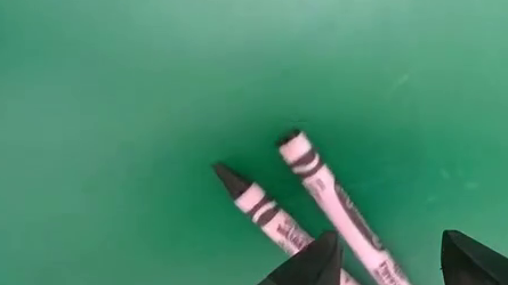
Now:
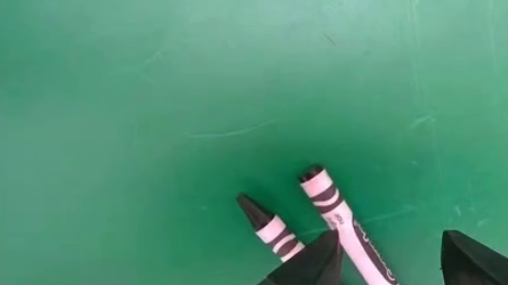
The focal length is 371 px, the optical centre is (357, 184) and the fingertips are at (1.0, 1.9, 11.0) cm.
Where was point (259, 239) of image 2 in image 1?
[238, 209]
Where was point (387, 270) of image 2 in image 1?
[373, 237]
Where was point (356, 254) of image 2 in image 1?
[340, 222]
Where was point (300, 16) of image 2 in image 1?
out of view
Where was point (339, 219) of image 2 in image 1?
[321, 185]
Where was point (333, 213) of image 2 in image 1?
[314, 179]
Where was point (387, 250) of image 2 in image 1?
[372, 216]
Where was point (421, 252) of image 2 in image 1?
[408, 217]
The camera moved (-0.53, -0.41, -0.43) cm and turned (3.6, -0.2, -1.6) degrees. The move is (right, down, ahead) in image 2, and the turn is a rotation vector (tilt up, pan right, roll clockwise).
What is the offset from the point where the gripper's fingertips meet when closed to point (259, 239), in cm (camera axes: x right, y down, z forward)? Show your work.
Match in image 1: (238, 209)
Lens distortion: small
Without the rotation = (238, 209) rotated by (-3.6, 0.2, 1.6) degrees = (238, 229)
Parallax in x = 238 − 259 = -21 px
Pixels from centre = 238 − 357 = -119 px
Depth = (focal length × move right − pixels from centre × move ahead) / parallax = (371 × (-0.53) − (-119) × (-0.43)) / (-21) = (-196.63 − 51.17) / (-21) = -247.8 / (-21) = 11.8 cm
Right of the camera = (x − centre x) × depth / focal length = (259 − 357) × 11.8 / 371 = -3.1 cm
Down from the camera = (y − centre y) × depth / focal length = (239 − 184) × 11.8 / 371 = 1.7 cm
From the fingertips = (right, down, depth) − fingertips = (-3.1, 1.7, 11.8) − (1.0, 1.9, 11.0) = (-4.1, -0.2, 0.8) cm
Would closing now pinch that exact spot? maybe
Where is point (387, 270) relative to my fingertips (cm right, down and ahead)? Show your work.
Match in image 1: (373, 237)
Lens distortion: small
Without the rotation = (373, 237) rotated by (-3.6, 0.2, 1.6) degrees = (373, 261)
Parallax in x = 373 − 387 = -14 px
Pixels from centre = 373 − 357 = 16 px
Depth = (focal length × move right − pixels from centre × move ahead) / parallax = (371 × (-0.53) − 16 × (-0.43)) / (-14) = (-196.63 − (-6.88)) / (-14) = -189.75 / (-14) = 13.6 cm
Right of the camera = (x − centre x) × depth / focal length = (387 − 357) × 13.6 / 371 = 1.1 cm
Down from the camera = (y − centre y) × depth / focal length = (270 − 184) × 13.6 / 371 = 3.2 cm
From the fingertips = (right, down, depth) − fingertips = (1.1, 3.2, 13.6) − (1.0, 1.9, 11.0) = (0.1, 1.3, 2.6) cm
Would closing now pinch that exact spot? no
